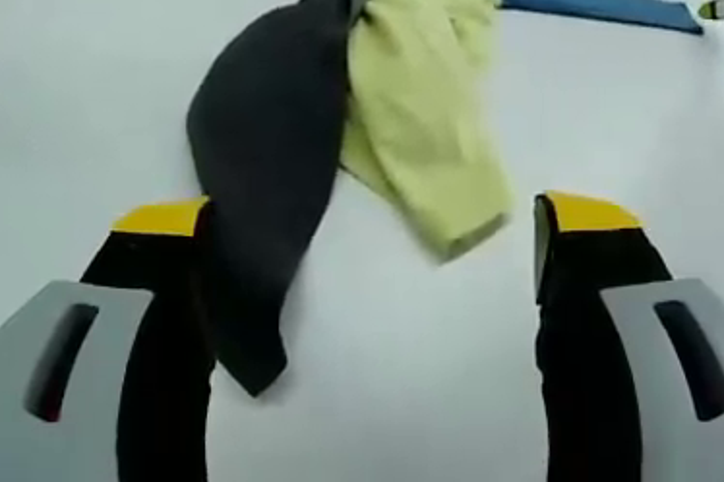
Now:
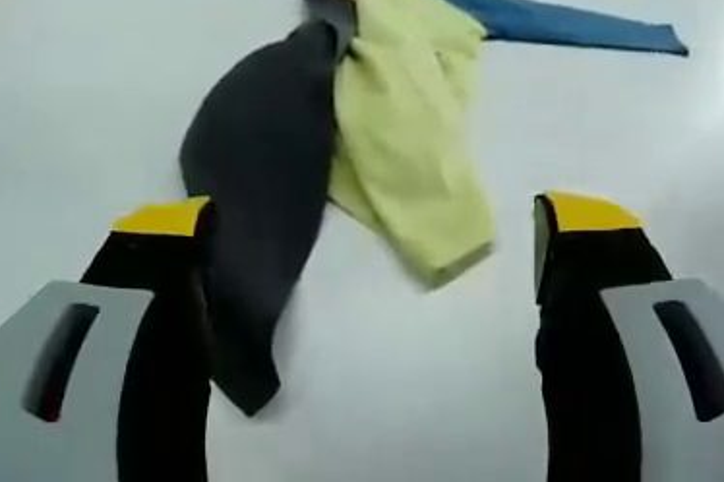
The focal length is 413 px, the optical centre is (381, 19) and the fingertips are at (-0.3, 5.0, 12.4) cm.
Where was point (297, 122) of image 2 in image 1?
[308, 87]
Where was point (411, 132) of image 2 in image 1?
[426, 97]
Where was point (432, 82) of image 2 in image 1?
[447, 47]
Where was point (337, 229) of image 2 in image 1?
[348, 197]
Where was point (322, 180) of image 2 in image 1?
[334, 147]
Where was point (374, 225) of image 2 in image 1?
[387, 193]
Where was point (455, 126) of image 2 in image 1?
[470, 93]
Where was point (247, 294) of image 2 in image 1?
[252, 273]
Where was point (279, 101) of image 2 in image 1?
[289, 67]
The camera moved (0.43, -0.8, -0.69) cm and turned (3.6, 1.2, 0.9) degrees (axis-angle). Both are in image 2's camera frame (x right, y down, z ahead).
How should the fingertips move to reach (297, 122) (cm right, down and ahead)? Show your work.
In image 1: (308, 87)
Lens distortion: small
Corrected for the turn = (308, 87) rotated by (-3.6, -1.2, -0.9) degrees = (299, 116)
Disparity in y = 116 - 122 = -6 px, too small to triangulate
Estimated depth ≈ 25.7 cm
Right of the camera ≈ -5.5 cm
Down from the camera ≈ 6.7 cm
From the fingertips = (right, down, depth) - fingertips = (-5.5, 6.7, 25.7) - (-0.3, 5.0, 12.4) = (-5.2, 1.7, 13.3) cm
If I closed now, would that point be between the fingertips? no
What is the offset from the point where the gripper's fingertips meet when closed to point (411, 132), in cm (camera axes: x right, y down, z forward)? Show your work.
In image 1: (426, 97)
Lens distortion: small
Corrected for the turn = (426, 97) rotated by (-3.6, -1.2, -0.9) degrees = (419, 123)
Disparity in y = 123 - 132 = -9 px, too small to triangulate
Estimated depth ≈ 25.3 cm
Right of the camera ≈ 1.9 cm
Down from the camera ≈ 7.2 cm
From the fingertips = (right, down, depth) - fingertips = (1.9, 7.2, 25.3) - (-0.3, 5.0, 12.4) = (2.2, 2.2, 12.9) cm
If I closed now, would that point be between the fingertips? no
